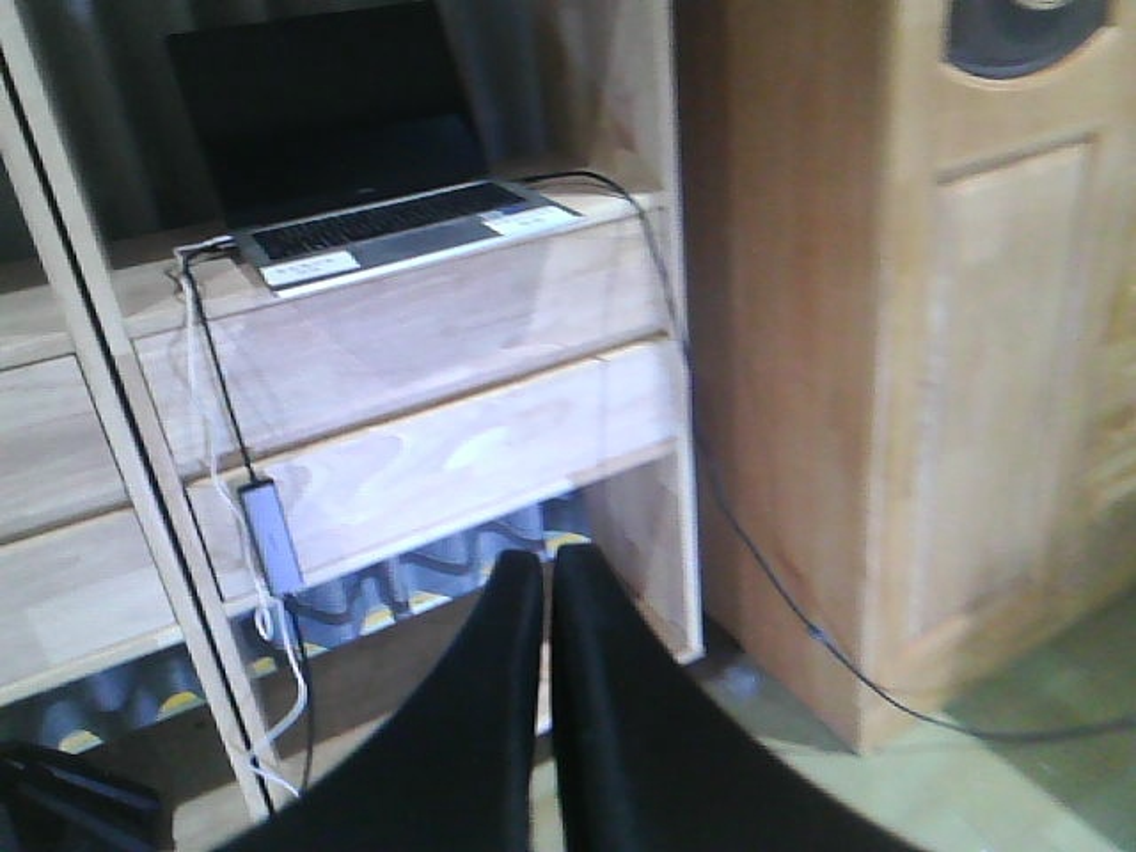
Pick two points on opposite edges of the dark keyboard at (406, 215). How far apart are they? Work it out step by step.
Real span ≈ 27.5 cm
Endpoints: (260, 247), (512, 193)
Span in the image = √((512 - 260)² + (247 - 193)²) = 258 px
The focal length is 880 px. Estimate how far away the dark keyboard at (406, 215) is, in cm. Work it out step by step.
Distance = focal length × real span / span in the image = 880 × 27.5 / 258 = 93.8 cm
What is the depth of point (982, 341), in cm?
102.9
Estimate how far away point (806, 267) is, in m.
1.000
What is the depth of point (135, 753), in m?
1.180
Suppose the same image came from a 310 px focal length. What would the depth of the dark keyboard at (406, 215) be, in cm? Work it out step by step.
Distance = focal length × real span / span in the image = 310 × 27.5 / 258 = 33.0 cm
